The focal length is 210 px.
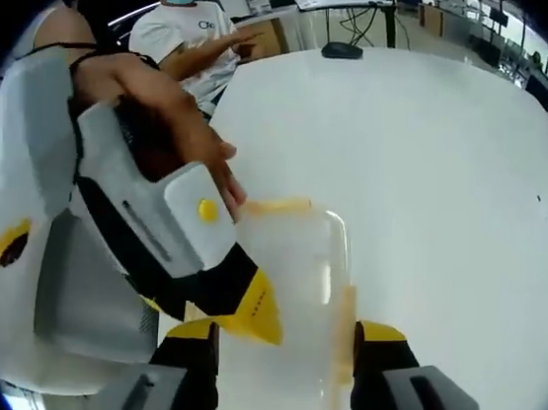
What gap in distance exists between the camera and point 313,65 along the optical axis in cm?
39.2

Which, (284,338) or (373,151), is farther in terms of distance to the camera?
(373,151)

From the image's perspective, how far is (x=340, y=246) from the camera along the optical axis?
0.194 metres

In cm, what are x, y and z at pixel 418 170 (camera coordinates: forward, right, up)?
(20.7, 17.4, 4.6)

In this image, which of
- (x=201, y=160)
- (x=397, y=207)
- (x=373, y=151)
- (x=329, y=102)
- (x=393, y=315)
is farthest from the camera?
(x=329, y=102)

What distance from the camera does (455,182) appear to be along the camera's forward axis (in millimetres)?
184

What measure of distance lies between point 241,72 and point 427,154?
1.584 ft

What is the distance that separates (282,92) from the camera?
35.6cm

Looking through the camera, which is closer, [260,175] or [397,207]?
[397,207]

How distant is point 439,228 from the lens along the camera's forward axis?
0.554 feet

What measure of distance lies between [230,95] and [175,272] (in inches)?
17.48

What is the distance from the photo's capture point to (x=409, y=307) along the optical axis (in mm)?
145

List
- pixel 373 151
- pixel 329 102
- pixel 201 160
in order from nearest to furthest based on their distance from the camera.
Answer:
1. pixel 201 160
2. pixel 373 151
3. pixel 329 102

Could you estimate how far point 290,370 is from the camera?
5.78 inches

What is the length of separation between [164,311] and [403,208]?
239 mm

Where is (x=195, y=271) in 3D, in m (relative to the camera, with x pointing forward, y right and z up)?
(0.060, -0.025, -0.021)

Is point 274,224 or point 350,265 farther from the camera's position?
point 274,224

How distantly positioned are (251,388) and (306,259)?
148 millimetres

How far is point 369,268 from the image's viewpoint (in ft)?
0.573

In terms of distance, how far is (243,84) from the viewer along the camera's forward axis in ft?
1.393

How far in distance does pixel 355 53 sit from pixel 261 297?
20.65 inches

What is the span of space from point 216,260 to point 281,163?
0.216 m

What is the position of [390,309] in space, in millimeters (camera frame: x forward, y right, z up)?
(150, 106, -94)
